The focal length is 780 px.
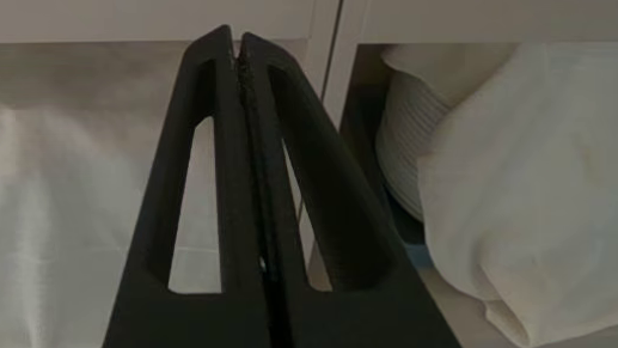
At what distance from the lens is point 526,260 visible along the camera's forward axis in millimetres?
848

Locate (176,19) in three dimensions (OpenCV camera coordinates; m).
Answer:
(-0.084, -0.098, 0.483)

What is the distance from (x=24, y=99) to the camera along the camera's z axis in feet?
2.208

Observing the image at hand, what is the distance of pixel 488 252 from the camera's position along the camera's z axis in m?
0.852

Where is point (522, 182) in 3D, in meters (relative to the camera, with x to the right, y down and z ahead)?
(0.198, 0.005, 0.798)

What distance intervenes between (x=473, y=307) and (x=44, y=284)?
1.447 feet

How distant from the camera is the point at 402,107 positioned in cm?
84.0

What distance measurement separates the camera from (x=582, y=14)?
53.5 cm

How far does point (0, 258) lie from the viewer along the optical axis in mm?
713

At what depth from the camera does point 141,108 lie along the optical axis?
0.720 metres

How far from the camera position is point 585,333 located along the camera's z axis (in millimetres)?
873

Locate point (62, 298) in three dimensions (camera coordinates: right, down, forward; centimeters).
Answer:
(-23.7, 12.0, 73.6)

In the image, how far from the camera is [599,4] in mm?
529
